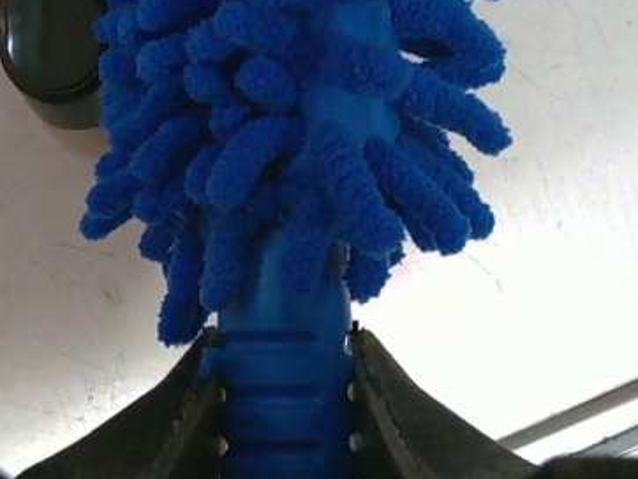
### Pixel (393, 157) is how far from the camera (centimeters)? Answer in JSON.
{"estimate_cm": 11.5}

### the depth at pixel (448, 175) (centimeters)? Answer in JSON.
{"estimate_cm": 12.2}

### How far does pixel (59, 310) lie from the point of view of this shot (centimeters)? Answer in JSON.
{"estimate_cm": 22.7}

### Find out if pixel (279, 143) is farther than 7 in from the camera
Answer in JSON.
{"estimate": false}

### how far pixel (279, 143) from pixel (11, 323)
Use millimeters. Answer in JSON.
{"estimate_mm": 154}

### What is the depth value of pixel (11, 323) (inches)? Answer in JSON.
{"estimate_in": 8.9}

